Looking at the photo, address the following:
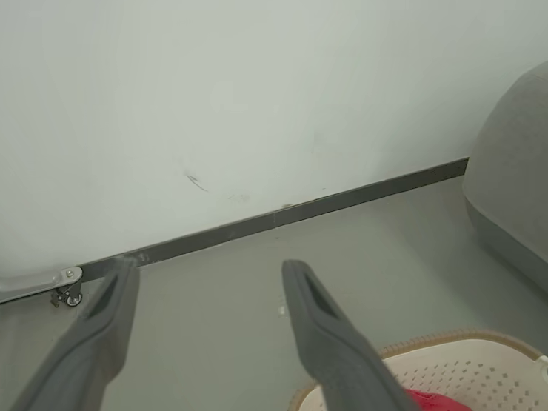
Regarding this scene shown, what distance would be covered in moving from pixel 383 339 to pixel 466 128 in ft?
1.801

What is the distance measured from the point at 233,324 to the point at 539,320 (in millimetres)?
492

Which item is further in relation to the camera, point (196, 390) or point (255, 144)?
point (255, 144)

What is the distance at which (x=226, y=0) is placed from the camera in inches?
22.23

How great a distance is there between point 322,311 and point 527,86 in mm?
625

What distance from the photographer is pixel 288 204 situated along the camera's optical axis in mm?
826

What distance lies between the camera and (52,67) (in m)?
0.517

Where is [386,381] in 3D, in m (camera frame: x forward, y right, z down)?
(0.069, 0.021, 0.033)

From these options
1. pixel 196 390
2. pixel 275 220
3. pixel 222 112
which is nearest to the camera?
pixel 196 390

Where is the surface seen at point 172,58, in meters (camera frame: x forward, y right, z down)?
(0.578, -0.165, -0.238)

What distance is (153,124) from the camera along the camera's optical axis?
622 mm

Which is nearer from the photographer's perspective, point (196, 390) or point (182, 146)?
point (196, 390)

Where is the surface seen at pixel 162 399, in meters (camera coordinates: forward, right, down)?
(0.523, -0.170, 0.302)

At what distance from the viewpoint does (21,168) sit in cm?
57.0

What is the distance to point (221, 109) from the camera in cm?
65.4

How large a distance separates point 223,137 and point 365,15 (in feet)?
1.055

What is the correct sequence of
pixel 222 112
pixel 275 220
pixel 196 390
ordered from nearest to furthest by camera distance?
pixel 196 390 → pixel 222 112 → pixel 275 220

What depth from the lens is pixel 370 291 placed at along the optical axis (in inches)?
26.67

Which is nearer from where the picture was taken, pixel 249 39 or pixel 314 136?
pixel 249 39

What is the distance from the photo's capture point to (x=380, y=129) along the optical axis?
2.631 feet

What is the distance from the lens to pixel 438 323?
2.033 feet

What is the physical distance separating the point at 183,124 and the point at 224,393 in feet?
1.498

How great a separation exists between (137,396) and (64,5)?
0.601 metres
